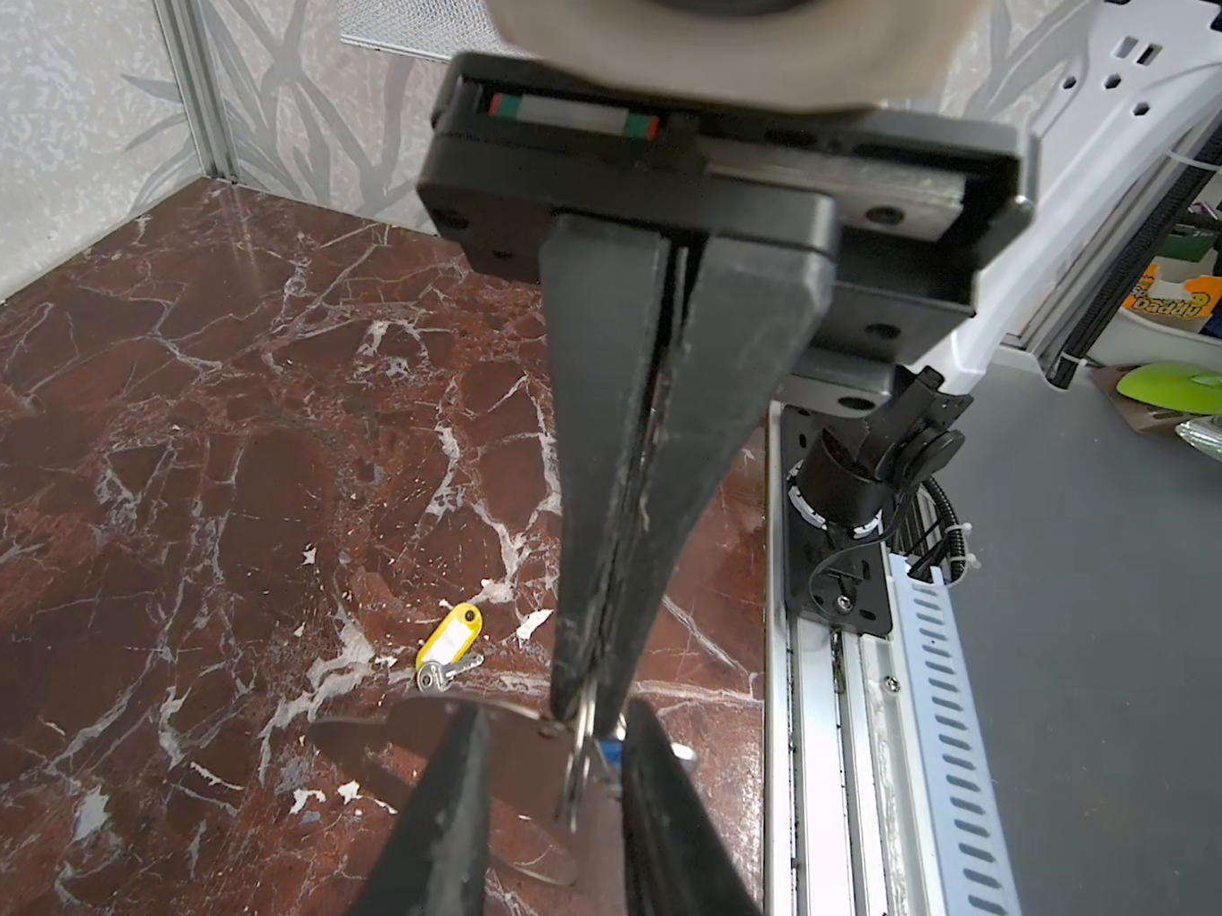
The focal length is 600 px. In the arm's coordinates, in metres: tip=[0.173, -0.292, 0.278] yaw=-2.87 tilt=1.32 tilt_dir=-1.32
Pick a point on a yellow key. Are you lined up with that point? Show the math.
Yellow key: at (451, 638)
Going straight down, the gripper lands: below the image
Error right in the image: about -0.039 m
Error up in the image: about 0.151 m
Image right, in the arm's axes = (cos(yaw), sin(yaw)) = (cos(-2.87), sin(-2.87)) = (-0.963, -0.268)
Image up, in the arm's axes = (-sin(yaw), cos(yaw)) = (0.268, -0.963)
Move = error right * image right + error up * image up = -0.039 * (-0.963, -0.268) + 0.151 * (0.268, -0.963) = (0.078, -0.135) m
New position = tip + move = (0.173, -0.292) + (0.078, -0.135) = (0.251, -0.427) m
Distance to move = sqrt(0.078^2 + (-0.135)^2) = 0.156 m
Lined up (within 0.02 m)? 0.156 >= 0.02, so no
